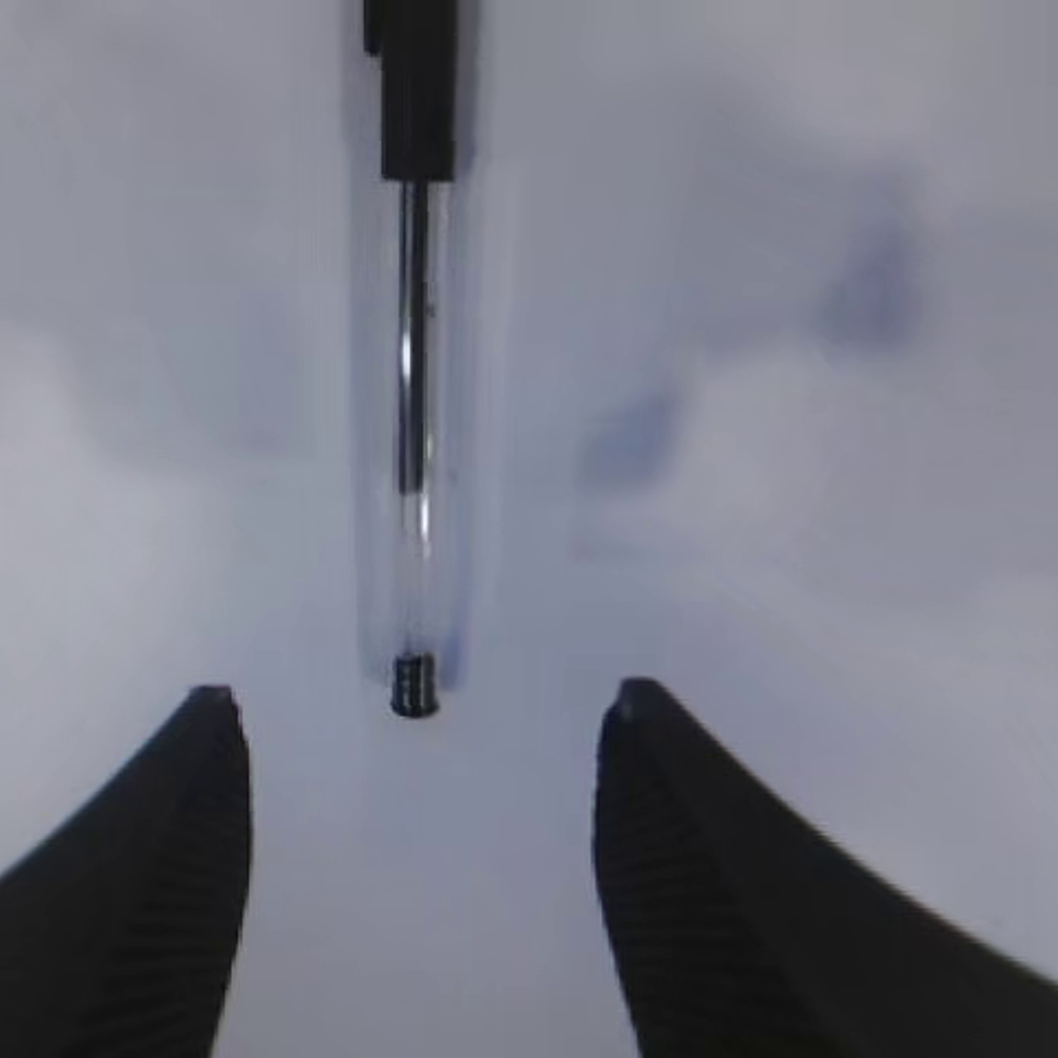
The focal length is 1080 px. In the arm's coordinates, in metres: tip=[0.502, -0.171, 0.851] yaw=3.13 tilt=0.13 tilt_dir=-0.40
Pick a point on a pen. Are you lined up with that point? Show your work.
Pen: at (419, 78)
Where the gripper would land: (454, 507)
Gap right in the image ~ -0.006 m
Gap up in the image ~ 0.065 m
Image right, in the arm's axes = (cos(yaw), sin(yaw)) = (cos(3.13), sin(3.13)) = (-1.000, 0.012)
Image up, in the arm's axes = (-sin(yaw), cos(yaw)) = (-0.012, -1.000)
Move = gap right * image right + gap up * image up = -0.006 * (-1.000, 0.012) + 0.065 * (-0.012, -1.000) = (0.005, -0.065) m
Target = tip + move = (0.502, -0.171) + (0.005, -0.065) = (0.507, -0.236) m
Length of the move = sqrt(0.005**2 + (-0.065)**2) = 0.065 m
Lined up (within 0.02 m)? 0.065 >= 0.02, so no
